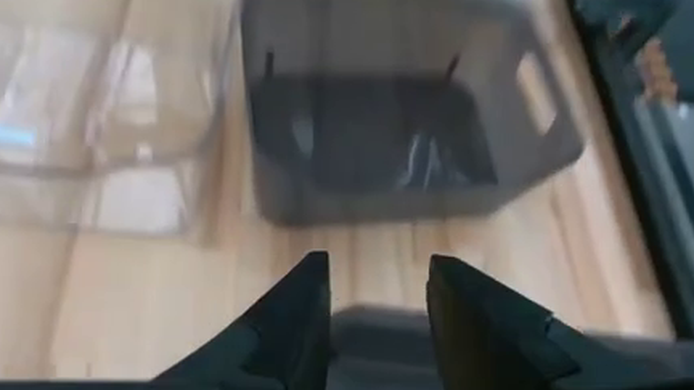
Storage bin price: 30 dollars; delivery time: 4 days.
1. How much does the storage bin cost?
The storage bin costs 30 dollars.
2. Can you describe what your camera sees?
I see a light wooden surface with a grey bin that has a handle opening in its side, next to a clear plastic container. The black fingers of my gripper reach in from the bottom, and some dark equipment runs along the right edge. The picture is rather blurry.
3. Give me the depth of the basket @ (373,381).
30.1 centimeters.
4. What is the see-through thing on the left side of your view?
It looks like a clear plastic container or bin.
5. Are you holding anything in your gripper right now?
No, my gripper's fingers are open and there is nothing visible between them that I'm holding.
